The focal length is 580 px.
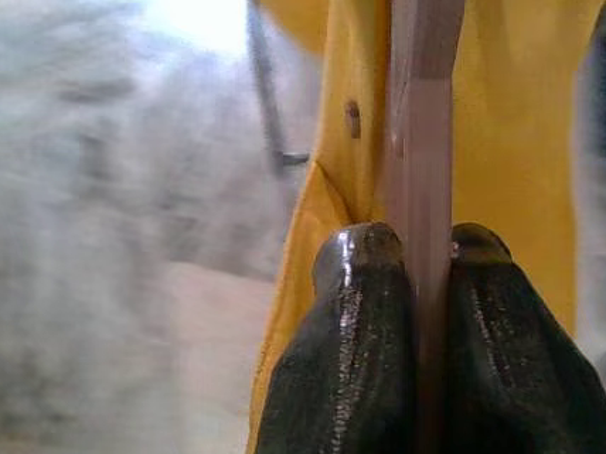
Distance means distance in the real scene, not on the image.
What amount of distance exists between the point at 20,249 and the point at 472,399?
3.667 ft

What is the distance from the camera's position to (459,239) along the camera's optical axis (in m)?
0.08

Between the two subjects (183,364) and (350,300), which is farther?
(183,364)

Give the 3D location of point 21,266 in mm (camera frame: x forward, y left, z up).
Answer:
(1029, 481, -68)

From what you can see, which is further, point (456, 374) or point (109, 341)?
point (109, 341)

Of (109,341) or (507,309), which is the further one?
(109,341)

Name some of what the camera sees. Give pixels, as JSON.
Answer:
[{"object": "pinkish hanger", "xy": [424, 47]}]

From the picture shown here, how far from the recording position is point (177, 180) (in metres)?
1.11

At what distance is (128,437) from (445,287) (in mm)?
850

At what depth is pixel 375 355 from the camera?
0.06 meters

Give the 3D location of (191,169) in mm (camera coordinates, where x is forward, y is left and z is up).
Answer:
(1129, 212, 112)

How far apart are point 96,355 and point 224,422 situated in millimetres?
234

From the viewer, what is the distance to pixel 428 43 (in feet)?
0.24

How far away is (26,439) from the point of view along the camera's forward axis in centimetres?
85.3

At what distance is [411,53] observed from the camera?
0.08 metres

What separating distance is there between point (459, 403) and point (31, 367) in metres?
0.96

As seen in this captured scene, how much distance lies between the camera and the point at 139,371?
87.6 cm

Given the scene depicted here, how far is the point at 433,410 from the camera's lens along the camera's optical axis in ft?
0.23
